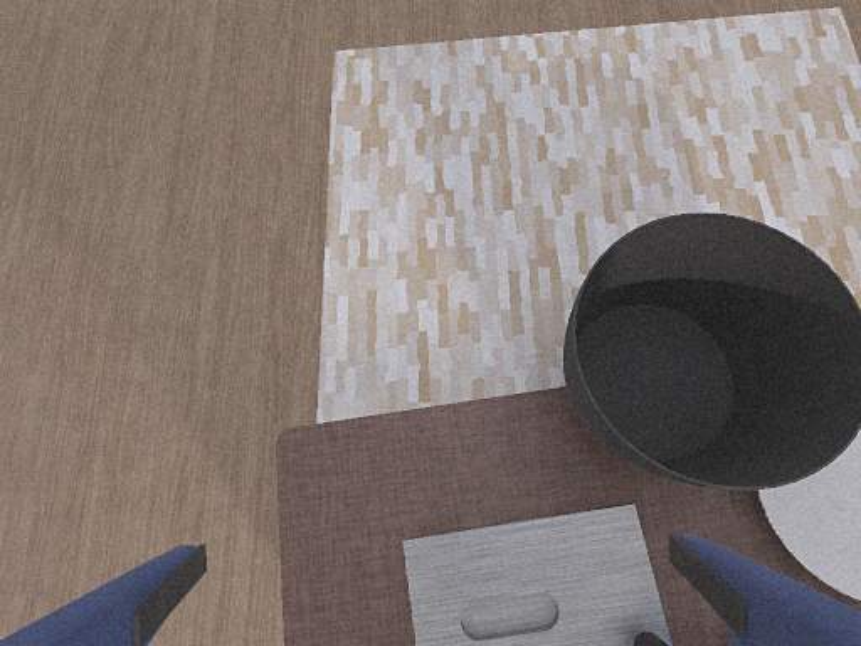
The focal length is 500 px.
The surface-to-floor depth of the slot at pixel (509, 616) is 0.5 inches.
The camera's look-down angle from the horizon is 72 deg.
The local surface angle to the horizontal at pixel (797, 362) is 82 deg.
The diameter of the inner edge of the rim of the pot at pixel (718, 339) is 6.2 inches.
